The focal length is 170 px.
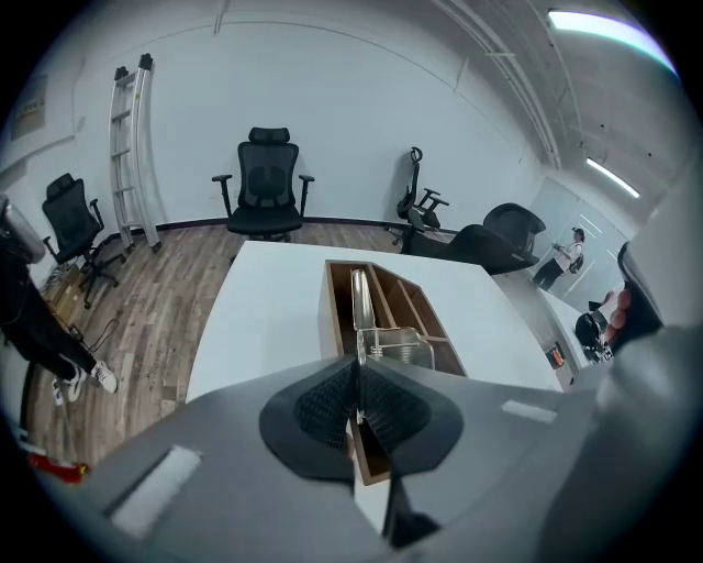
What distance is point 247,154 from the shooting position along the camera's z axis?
314.0 centimetres

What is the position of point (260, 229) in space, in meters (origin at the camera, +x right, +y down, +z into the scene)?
(-1.958, -1.082, 3.022)

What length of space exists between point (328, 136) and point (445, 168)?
5149 mm

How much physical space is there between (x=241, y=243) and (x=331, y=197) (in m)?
3.441

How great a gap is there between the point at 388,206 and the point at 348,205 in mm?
1744

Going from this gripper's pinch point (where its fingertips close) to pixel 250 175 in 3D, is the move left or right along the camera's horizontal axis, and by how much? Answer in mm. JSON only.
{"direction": "left", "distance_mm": 2733}

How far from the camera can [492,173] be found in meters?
6.667

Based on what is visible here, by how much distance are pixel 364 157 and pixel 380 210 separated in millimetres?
2242

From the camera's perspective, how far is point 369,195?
19.759ft

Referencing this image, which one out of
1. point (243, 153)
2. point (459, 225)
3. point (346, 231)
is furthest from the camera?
point (459, 225)

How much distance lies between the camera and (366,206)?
248.67 inches

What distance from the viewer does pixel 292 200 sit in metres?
4.060

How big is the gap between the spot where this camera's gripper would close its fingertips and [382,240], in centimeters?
598.5

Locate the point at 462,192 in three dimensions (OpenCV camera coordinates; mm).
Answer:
(5489, -4643, 7158)

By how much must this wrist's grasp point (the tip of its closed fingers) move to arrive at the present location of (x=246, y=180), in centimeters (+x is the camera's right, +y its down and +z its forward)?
(-284.8, -266.7, 331.0)

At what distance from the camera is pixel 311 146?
4.241 meters

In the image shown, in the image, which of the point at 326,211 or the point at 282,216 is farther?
the point at 326,211

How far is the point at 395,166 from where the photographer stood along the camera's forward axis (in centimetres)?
547.7

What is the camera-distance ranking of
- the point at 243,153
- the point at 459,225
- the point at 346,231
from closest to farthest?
1. the point at 243,153
2. the point at 346,231
3. the point at 459,225

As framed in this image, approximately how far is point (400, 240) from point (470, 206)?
19.354ft

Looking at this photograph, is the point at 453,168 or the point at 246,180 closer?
the point at 246,180

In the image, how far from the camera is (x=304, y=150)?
4245mm

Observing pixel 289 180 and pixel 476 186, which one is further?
pixel 476 186

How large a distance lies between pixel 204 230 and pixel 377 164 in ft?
21.269

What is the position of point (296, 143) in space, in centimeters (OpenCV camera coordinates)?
(-185.3, -422.1, 401.1)

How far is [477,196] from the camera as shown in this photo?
24.724 ft
